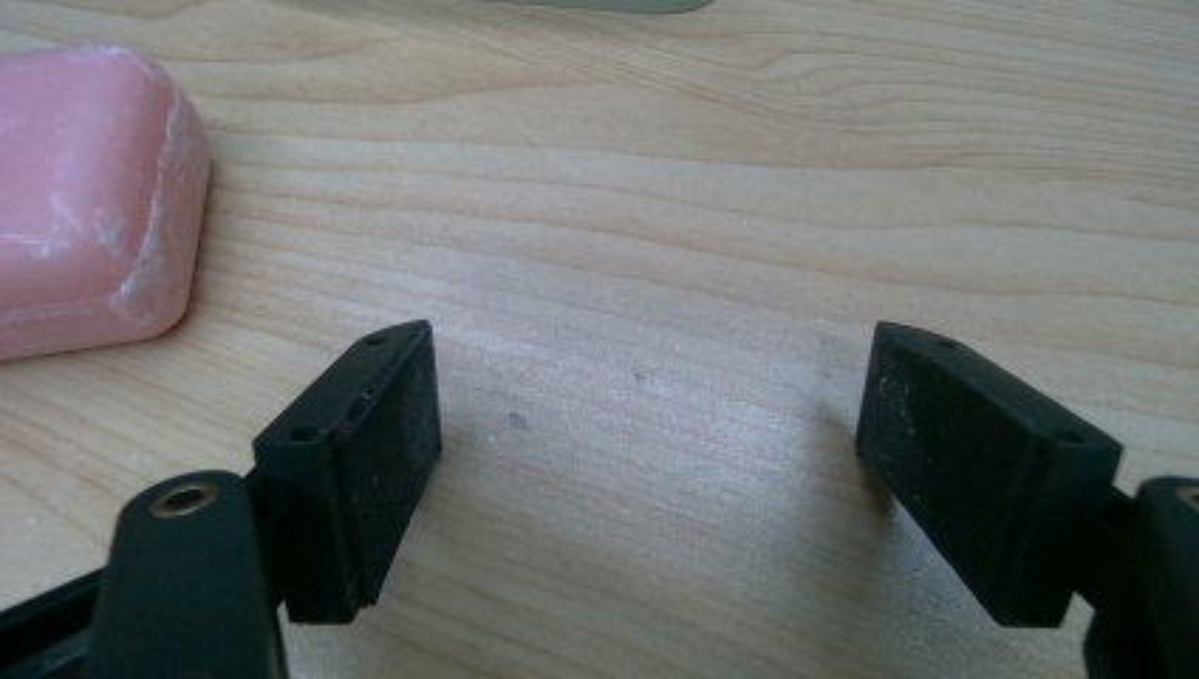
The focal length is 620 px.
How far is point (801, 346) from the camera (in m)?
0.11
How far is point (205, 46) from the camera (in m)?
0.15
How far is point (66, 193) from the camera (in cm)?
9.7
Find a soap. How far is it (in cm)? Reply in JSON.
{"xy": [89, 199], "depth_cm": 9.8}
